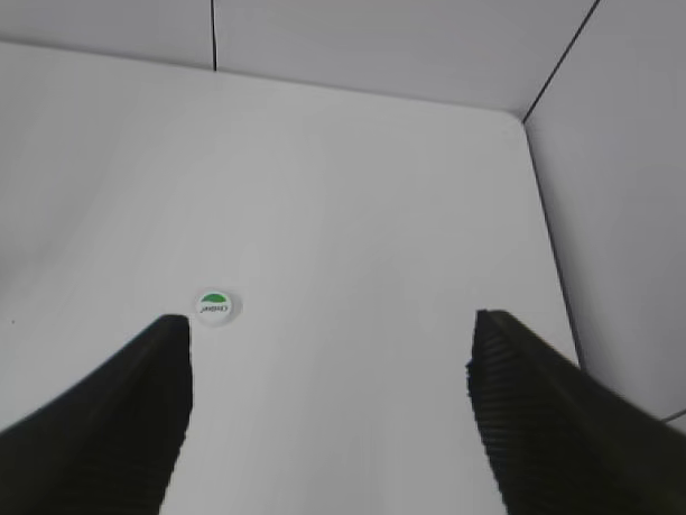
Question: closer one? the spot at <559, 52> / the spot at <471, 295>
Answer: the spot at <471, 295>

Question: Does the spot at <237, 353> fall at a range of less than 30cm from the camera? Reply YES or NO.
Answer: NO

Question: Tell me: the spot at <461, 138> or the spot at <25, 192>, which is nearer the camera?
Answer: the spot at <25, 192>

